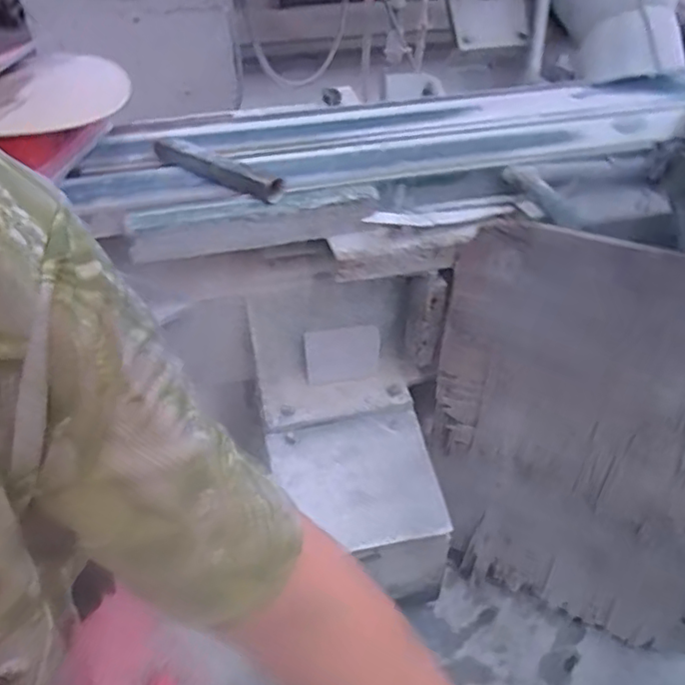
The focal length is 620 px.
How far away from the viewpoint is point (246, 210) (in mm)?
906

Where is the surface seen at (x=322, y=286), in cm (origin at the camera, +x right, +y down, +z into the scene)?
(-3.4, -9.5, 104.3)

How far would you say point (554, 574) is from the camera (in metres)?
1.159

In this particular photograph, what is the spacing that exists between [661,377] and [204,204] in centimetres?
70.3

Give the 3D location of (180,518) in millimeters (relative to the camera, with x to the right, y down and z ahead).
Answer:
(-60, 66, 231)

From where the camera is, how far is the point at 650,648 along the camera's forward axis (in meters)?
1.130

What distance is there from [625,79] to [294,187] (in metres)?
0.832

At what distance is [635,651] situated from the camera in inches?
44.55

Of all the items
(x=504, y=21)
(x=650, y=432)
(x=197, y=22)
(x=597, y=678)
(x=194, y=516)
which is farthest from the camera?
(x=197, y=22)

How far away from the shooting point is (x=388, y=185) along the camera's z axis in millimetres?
983

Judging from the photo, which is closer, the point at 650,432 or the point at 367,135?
the point at 650,432

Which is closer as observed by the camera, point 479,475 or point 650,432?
point 650,432

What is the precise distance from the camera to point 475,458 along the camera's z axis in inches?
44.53

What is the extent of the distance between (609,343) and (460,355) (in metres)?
0.237

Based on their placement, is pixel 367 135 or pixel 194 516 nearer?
pixel 194 516

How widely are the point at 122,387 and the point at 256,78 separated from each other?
7.684ft

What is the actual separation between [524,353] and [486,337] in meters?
0.064

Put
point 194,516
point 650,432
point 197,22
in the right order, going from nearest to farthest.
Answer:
point 194,516
point 650,432
point 197,22

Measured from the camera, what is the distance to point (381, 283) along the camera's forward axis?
1.028m

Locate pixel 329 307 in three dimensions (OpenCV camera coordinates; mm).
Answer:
(-23, -61, 1065)

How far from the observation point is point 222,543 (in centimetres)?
24.7

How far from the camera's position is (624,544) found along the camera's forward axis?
1.059 m

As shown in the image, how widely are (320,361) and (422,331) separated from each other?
0.191m
